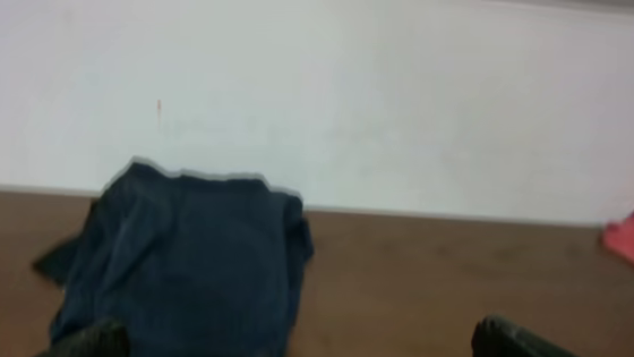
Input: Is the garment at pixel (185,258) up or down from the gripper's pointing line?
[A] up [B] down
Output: [B]
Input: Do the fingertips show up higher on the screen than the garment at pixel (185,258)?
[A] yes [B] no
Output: [B]
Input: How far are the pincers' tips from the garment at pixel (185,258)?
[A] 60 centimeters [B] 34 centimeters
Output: [B]
